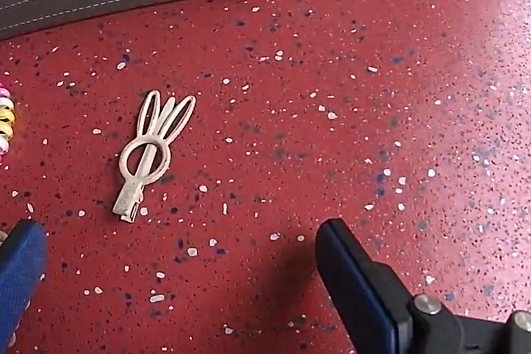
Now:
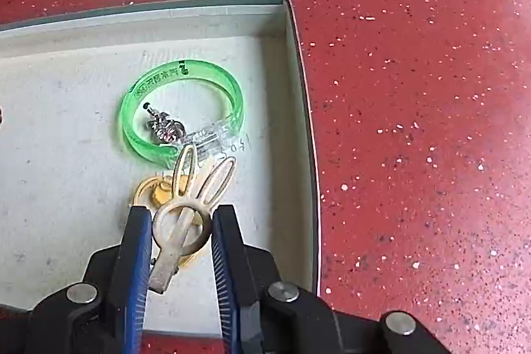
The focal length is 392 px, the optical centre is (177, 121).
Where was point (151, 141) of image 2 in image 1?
out of view
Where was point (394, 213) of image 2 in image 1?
out of view
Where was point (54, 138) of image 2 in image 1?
out of view
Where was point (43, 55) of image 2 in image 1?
out of view
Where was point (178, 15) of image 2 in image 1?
out of view
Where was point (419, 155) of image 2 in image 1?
out of view
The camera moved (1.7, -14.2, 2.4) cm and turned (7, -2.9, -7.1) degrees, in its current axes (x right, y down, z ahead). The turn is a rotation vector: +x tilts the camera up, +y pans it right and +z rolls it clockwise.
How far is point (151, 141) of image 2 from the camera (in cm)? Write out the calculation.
Same point in image 1: out of view, so can't triangulate
Depth by eye ≈ 23.3 cm
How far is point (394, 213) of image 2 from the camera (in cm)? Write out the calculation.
Same point in image 1: out of view, so can't triangulate
Depth by eye ≈ 18.5 cm
